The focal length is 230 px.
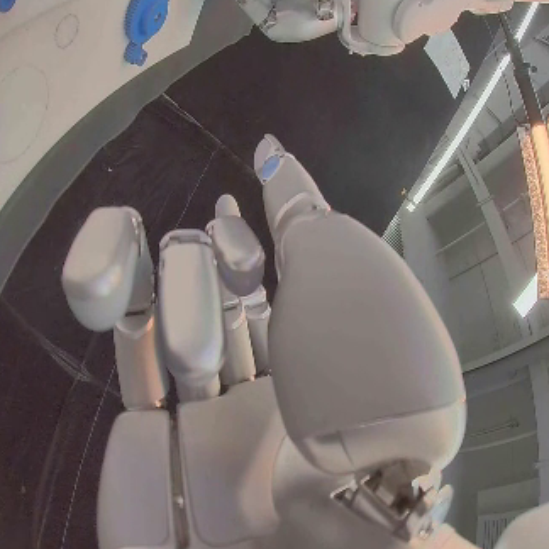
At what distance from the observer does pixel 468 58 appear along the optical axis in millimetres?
730

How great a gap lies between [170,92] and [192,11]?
725mm

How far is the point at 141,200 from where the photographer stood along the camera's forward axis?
28.20 inches

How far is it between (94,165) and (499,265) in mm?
3452

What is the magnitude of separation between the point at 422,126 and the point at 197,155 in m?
1.147

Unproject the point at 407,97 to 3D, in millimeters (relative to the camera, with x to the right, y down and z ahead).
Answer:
(663, -701, 874)

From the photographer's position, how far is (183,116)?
0.847 m

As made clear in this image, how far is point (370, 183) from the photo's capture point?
3.649ft

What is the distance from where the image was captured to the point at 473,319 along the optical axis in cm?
212.9

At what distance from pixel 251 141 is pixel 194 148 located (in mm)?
261

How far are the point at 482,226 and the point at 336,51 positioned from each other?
262.6 centimetres

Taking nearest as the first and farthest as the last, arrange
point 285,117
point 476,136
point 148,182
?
point 148,182 < point 285,117 < point 476,136

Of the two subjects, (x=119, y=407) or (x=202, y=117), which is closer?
(x=119, y=407)

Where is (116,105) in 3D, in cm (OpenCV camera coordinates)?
(-21.7, -17.0, 23.0)

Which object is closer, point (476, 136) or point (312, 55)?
point (312, 55)

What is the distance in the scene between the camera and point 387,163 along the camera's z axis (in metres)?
1.057

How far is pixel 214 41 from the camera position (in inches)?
15.87

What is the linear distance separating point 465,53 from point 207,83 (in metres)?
1.383

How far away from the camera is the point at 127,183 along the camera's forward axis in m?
0.686

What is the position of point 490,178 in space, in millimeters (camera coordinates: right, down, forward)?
(2691, -876, 1933)

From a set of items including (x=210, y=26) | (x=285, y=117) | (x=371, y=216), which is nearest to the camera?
(x=210, y=26)

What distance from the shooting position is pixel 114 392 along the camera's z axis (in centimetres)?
59.9
